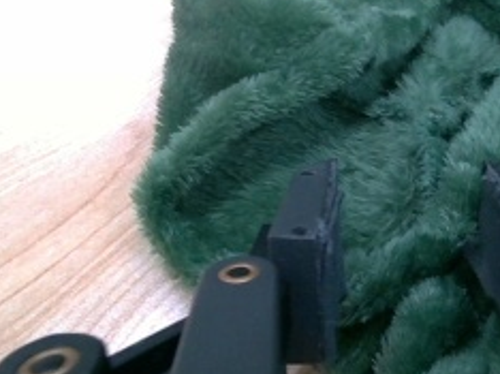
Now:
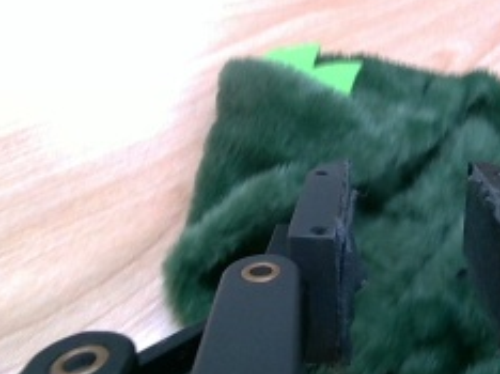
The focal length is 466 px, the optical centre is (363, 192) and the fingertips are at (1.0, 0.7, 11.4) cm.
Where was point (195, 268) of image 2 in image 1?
[169, 193]
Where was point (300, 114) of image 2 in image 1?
[264, 19]
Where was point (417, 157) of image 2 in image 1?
[397, 56]
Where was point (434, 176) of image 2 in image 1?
[418, 74]
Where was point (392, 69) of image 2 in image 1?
out of view
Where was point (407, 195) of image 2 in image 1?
[389, 97]
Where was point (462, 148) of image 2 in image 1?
[447, 43]
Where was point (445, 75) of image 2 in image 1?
out of view
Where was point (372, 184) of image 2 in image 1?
[351, 89]
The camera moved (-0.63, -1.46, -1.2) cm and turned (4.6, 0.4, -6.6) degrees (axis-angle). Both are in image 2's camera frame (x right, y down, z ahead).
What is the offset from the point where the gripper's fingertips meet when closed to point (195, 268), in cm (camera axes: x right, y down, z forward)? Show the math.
In image 1: (169, 193)
Lens distortion: small
Without the rotation = (169, 193) rotated by (-4.6, -0.4, 6.6) degrees = (164, 208)
Parallax in y = 208 - 268 = -60 px
Pixels from centre = 208 - 192 = 16 px
Depth = (focal length * move down - pixels from centre * move ahead) / parallax = (466 * (-1.46) - 16 * (-1.2)) / (-60) = (-680.36 - (-19.2)) / (-60) = -661.16 / (-60) = 11.0 cm
Right of the camera = (x - centre x) * depth / focal length = (195 - 363) * 11.0 / 466 = -4.0 cm
Down from the camera = (y - centre y) * depth / focal length = (268 - 192) * 11.0 / 466 = 1.8 cm
Offset = (right, down, depth) - fingertips = (-4.0, 1.8, 11.0) - (1.0, 0.7, 11.4) = (-5.0, 1.1, -0.4) cm
Would the fingertips close on that exact spot? maybe
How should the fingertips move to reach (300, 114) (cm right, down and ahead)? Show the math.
In image 1: (264, 19)
Lens distortion: small
Without the rotation = (264, 19) rotated by (-4.6, -0.4, 6.6) degrees = (281, 50)
Parallax in y = 50 - 114 = -64 px
Pixels from centre = 50 - 192 = -142 px
Depth = (focal length * move down - pixels from centre * move ahead) / parallax = (466 * (-1.46) - (-142) * (-1.2)) / (-64) = (-680.36 - 170.4) / (-64) = -850.76 / (-64) = 13.3 cm
Right of the camera = (x - centre x) * depth / focal length = (300 - 363) * 13.3 / 466 = -1.8 cm
Down from the camera = (y - centre y) * depth / focal length = (114 - 192) * 13.3 / 466 = -2.2 cm
Offset = (right, down, depth) - fingertips = (-1.8, -2.2, 13.3) - (1.0, 0.7, 11.4) = (-2.8, -2.9, 1.9) cm
Would the fingertips close on that exact spot? no
